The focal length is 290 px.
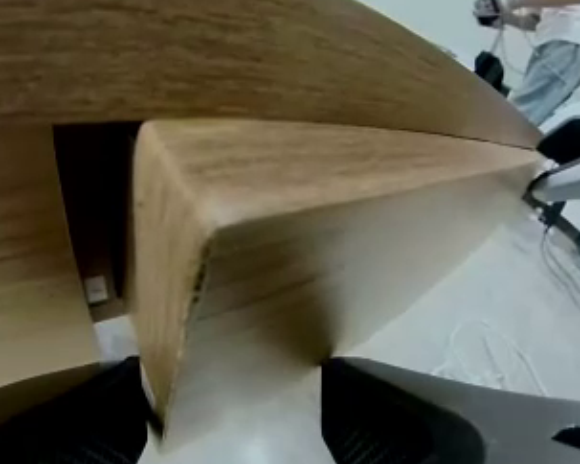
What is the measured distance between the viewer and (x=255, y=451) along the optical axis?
35.1 centimetres

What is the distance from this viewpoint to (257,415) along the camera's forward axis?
0.39 metres

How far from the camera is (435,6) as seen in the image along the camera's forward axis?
2.11m

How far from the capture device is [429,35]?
2255 millimetres

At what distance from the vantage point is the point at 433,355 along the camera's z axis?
59.4 cm

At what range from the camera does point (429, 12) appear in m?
2.16
